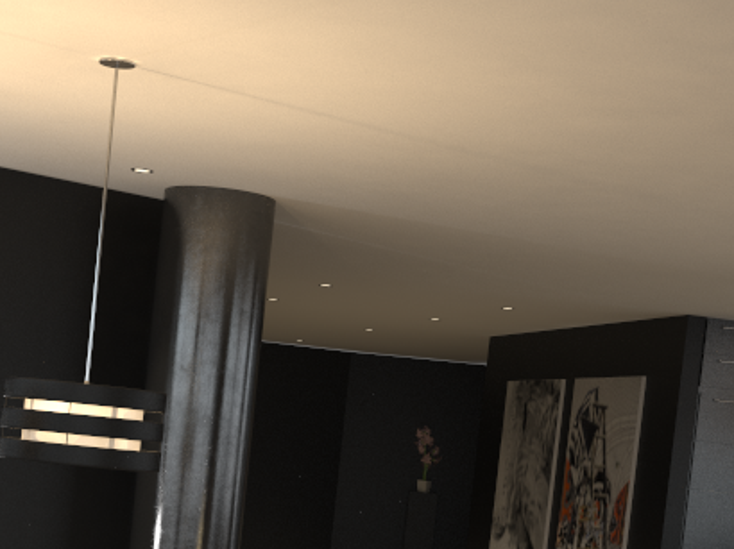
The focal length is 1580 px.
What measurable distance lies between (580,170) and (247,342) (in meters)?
2.02

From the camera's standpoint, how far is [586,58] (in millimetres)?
4742

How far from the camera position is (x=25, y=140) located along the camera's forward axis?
688 centimetres

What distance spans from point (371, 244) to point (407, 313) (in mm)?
4237

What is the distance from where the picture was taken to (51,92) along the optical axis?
19.2ft

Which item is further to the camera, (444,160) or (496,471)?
(496,471)

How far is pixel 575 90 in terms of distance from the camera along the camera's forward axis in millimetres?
5133

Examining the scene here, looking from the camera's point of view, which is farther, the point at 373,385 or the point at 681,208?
the point at 373,385

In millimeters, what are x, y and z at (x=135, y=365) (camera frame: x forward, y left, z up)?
(8072, 1186, -462)

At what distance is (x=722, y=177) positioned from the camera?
6324mm

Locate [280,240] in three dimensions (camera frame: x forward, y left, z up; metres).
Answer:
(9.42, 0.51, 0.19)

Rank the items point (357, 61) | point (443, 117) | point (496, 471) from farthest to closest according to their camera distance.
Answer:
point (496, 471) → point (443, 117) → point (357, 61)

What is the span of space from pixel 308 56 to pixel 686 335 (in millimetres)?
6833

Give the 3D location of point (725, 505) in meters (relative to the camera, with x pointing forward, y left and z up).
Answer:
(11.28, -2.53, -1.64)

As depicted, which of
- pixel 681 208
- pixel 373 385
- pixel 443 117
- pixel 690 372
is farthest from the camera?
pixel 373 385

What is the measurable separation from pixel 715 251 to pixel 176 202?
2728 mm

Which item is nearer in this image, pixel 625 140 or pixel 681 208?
pixel 625 140

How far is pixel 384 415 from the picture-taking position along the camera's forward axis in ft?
62.5

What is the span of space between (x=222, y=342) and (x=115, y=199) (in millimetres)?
1002

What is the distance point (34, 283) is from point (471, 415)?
11821 mm

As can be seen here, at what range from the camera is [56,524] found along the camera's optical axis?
7749 mm

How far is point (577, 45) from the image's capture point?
4.61 m

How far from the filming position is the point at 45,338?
775 cm
